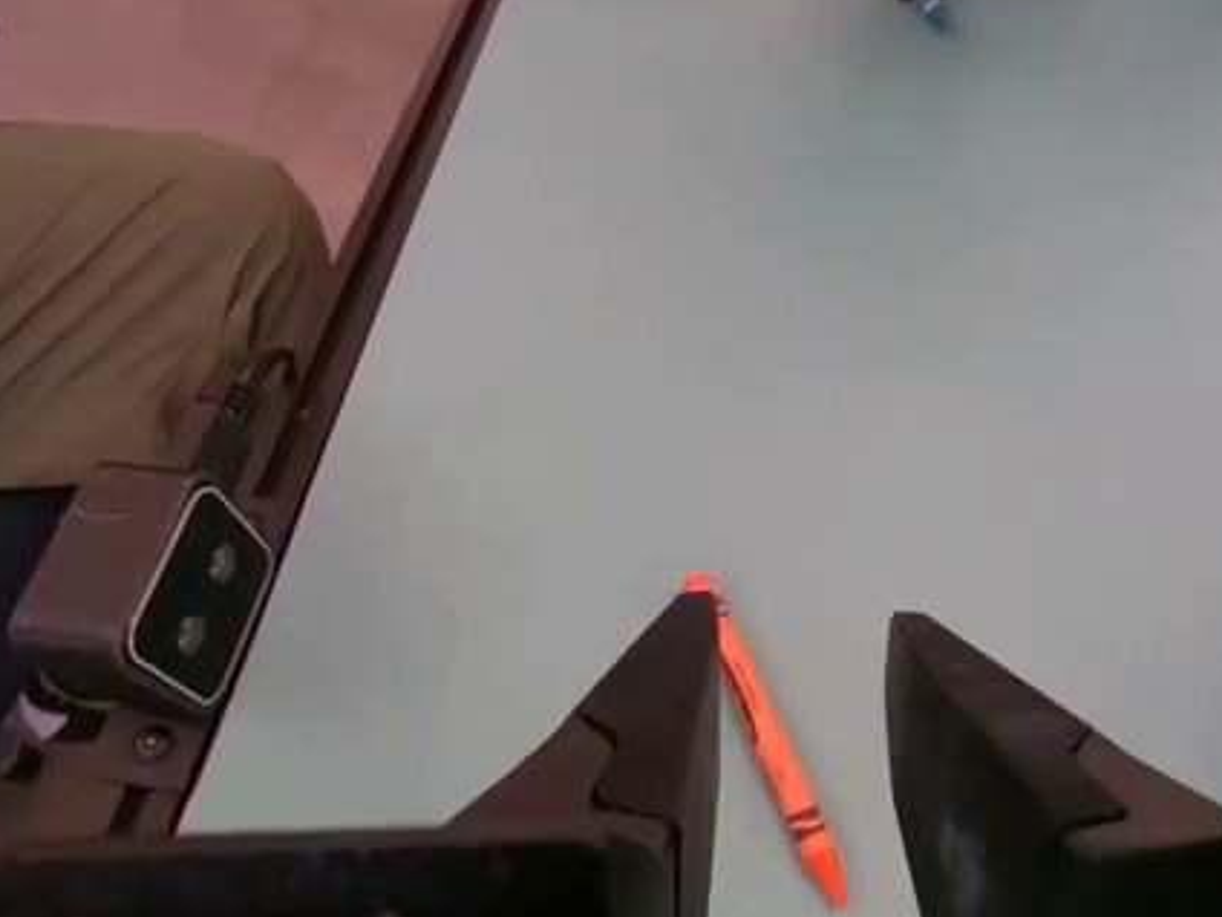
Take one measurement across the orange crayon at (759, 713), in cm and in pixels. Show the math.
Actual span ≈ 9.4 cm
Edges: (698, 571), (844, 910)
Span in the image = √((844 − 698)² + (910 − 571)²) = 369 px
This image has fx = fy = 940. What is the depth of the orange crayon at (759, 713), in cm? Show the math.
Depth = focal length × actual span ÷ span in the image = 940 × 9.4 ÷ 369 = 23.9 cm
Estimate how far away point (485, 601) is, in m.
0.253
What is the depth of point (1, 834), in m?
0.213
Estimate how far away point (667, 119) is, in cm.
35.2
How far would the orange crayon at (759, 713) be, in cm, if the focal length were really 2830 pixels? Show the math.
Depth = focal length × actual span ÷ span in the image = 2830 × 9.4 ÷ 369 = 72.1 cm
